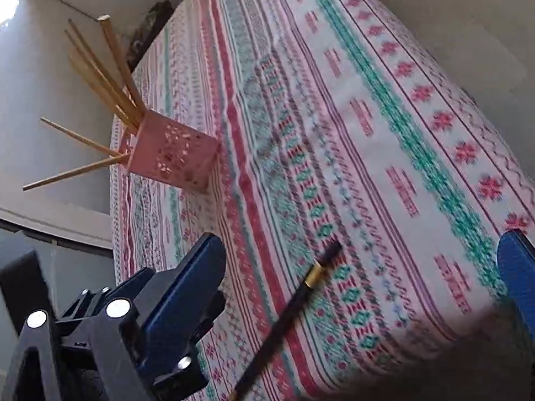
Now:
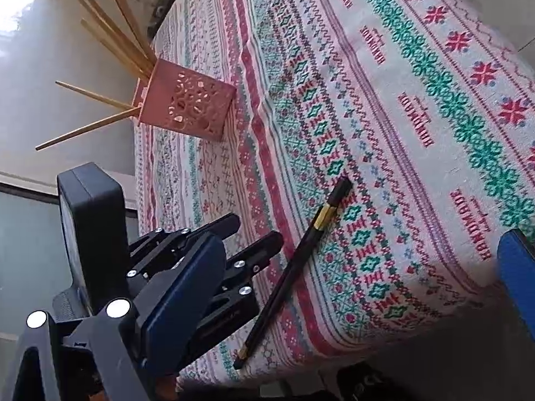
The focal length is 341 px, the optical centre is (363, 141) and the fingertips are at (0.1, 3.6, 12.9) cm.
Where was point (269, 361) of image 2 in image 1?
out of view
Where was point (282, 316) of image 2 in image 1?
[273, 364]
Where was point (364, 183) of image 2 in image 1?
[353, 247]
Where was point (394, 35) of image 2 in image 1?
[382, 110]
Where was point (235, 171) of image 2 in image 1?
[221, 224]
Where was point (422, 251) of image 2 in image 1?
[409, 307]
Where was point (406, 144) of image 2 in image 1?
[393, 213]
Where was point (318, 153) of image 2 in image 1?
[307, 216]
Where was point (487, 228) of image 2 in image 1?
[467, 288]
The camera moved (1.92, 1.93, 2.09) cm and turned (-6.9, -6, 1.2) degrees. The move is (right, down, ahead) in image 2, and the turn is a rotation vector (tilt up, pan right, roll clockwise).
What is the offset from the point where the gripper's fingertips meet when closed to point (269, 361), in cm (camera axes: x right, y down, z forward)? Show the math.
Match in image 1: out of view, so can't triangulate
Estimated depth: about 24.4 cm
Right of the camera: about -8.2 cm
Down from the camera: about 19.3 cm
From the fingertips = (right, down, depth) - fingertips = (-8.2, 19.3, 24.4) - (0.1, 3.6, 12.9) = (-8.3, 15.7, 11.5) cm
Would the fingertips close on that exact spot? no
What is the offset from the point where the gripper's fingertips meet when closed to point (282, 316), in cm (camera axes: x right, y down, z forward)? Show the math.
Match in image 1: (273, 364)
Lens distortion: too large to triangulate
Estimated depth: about 24.6 cm
Right of the camera: about -6.6 cm
Down from the camera: about 14.3 cm
From the fingertips = (right, down, depth) - fingertips = (-6.6, 14.3, 24.6) - (0.1, 3.6, 12.9) = (-6.7, 10.7, 11.7) cm
Would the fingertips close on that exact spot? no
